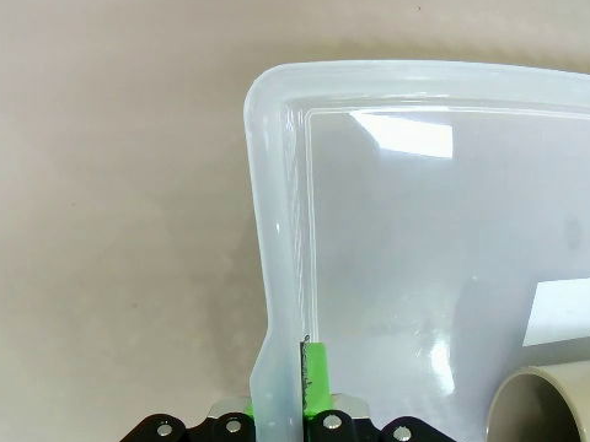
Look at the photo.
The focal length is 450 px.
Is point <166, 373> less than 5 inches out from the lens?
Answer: No
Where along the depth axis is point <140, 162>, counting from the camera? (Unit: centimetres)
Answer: 16.9 centimetres
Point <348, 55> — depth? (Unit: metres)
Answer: 0.157 metres
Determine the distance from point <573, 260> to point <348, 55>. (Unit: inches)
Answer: 5.3 inches
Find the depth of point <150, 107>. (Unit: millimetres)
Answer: 162 millimetres
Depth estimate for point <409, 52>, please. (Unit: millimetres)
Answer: 156 millimetres
